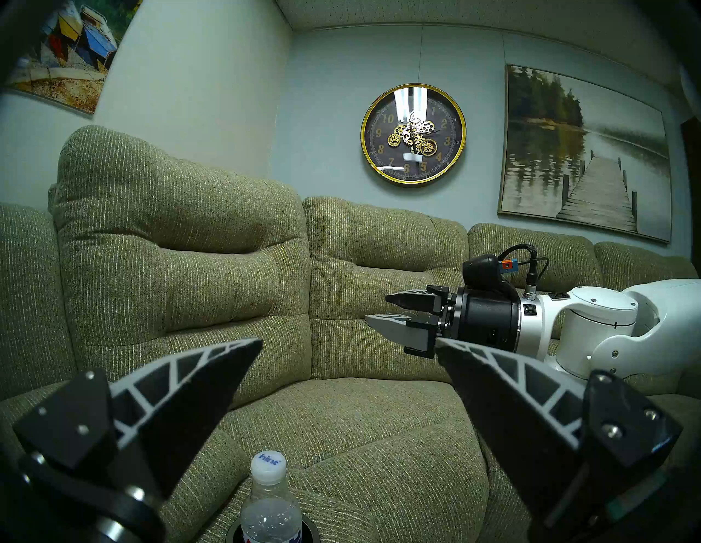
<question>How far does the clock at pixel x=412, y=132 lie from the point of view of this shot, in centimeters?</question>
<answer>Around 146.0 centimeters.</answer>
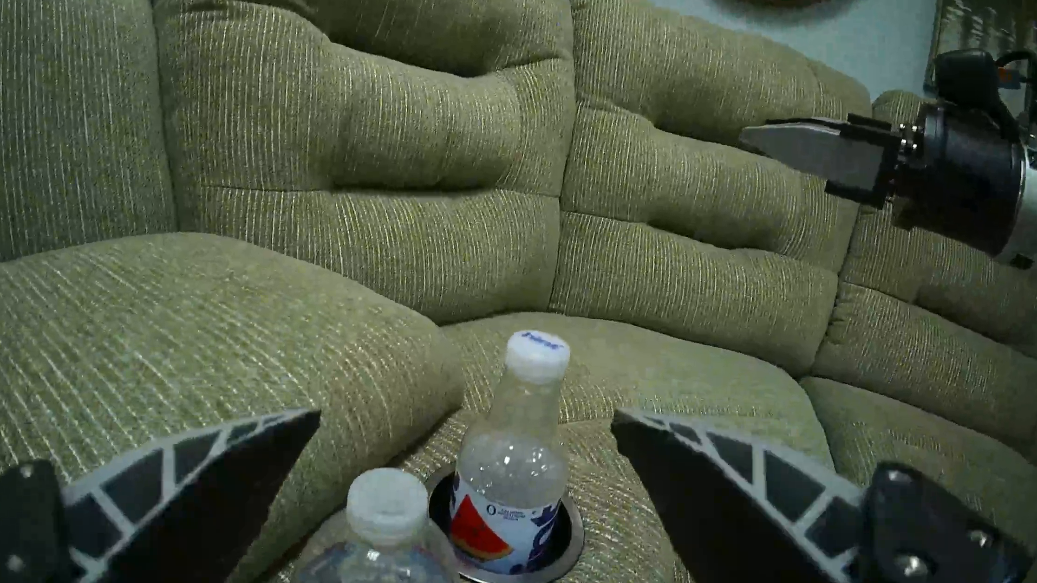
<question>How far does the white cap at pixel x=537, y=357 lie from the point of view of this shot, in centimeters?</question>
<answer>Around 23.7 centimeters.</answer>
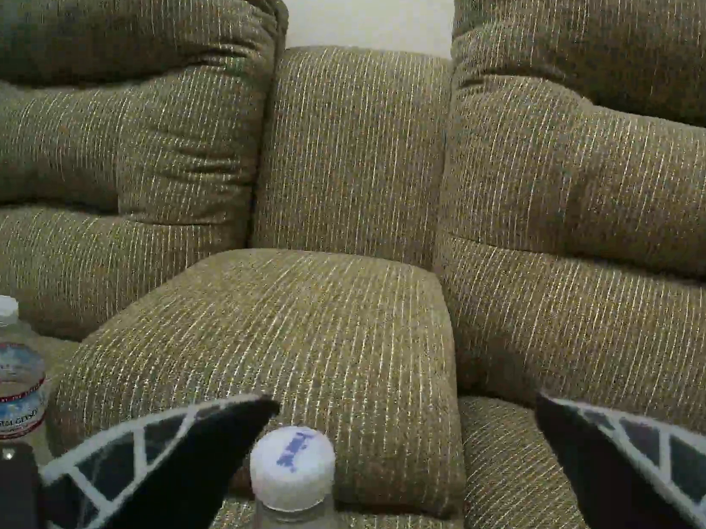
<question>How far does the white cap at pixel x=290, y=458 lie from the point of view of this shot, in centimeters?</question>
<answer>Around 16.2 centimeters.</answer>
